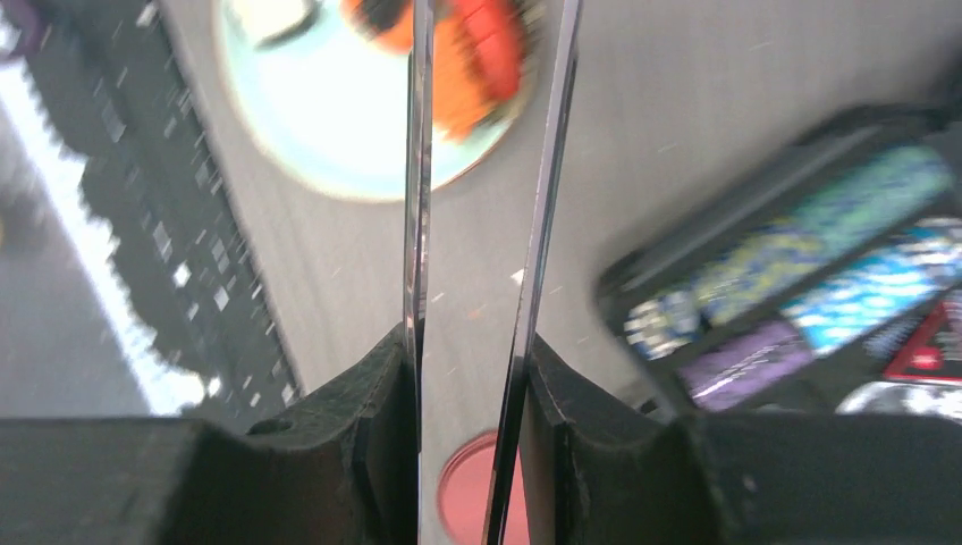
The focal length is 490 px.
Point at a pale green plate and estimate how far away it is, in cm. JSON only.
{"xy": [319, 87], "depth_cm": 32.1}
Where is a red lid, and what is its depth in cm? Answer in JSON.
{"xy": [465, 476], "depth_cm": 40.3}
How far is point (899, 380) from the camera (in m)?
0.30
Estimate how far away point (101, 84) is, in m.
0.33
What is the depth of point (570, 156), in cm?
33.0
